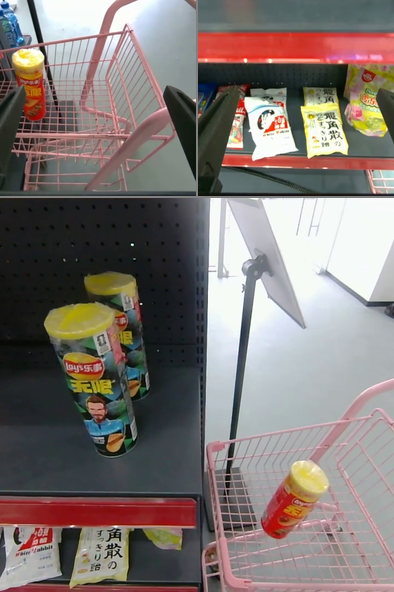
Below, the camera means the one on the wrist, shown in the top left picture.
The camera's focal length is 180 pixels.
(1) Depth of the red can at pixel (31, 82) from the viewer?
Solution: Roughly 35.5 cm from the viewpoint.
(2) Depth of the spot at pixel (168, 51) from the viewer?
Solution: Roughly 171.7 cm from the viewpoint.
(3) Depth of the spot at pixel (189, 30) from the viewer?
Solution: Roughly 194.0 cm from the viewpoint.
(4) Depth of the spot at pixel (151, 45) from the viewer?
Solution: Roughly 176.1 cm from the viewpoint.
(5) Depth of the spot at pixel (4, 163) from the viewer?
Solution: Roughly 8.3 cm from the viewpoint.
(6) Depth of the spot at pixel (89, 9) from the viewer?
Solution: Roughly 219.1 cm from the viewpoint.
